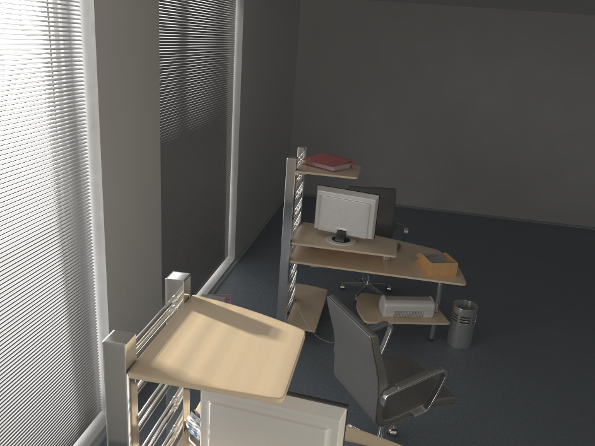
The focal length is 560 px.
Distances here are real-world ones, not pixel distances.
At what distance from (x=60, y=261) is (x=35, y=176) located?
50cm

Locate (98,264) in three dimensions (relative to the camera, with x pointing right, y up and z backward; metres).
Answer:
(-1.16, -0.24, -3.27)

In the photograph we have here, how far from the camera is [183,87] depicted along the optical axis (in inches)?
170

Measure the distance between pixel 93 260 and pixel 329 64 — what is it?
6.00 m

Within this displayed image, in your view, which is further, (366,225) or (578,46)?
(578,46)

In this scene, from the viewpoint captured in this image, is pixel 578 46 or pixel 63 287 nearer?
pixel 63 287

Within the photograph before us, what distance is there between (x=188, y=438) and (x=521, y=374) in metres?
3.20

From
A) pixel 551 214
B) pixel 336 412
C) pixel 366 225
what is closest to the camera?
pixel 336 412

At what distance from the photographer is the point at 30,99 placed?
8.28ft

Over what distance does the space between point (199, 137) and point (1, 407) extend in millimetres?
2791

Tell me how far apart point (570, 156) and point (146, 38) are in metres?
6.87

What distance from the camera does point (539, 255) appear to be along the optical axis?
23.6 feet

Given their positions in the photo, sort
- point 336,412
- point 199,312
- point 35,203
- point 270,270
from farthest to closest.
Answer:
1. point 270,270
2. point 35,203
3. point 199,312
4. point 336,412

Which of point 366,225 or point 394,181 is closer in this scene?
point 366,225

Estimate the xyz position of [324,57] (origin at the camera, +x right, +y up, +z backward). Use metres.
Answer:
(0.41, 2.47, -8.40)

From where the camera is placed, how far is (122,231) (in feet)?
11.2

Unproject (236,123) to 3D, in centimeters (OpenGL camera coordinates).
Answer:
(-62, 102, -575)

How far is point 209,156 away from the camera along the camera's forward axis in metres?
5.13

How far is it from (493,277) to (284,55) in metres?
3.93

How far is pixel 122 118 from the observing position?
10.7 feet

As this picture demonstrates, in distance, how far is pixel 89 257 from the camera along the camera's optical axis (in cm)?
320

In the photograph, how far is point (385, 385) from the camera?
296 centimetres

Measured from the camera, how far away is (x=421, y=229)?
7856 mm
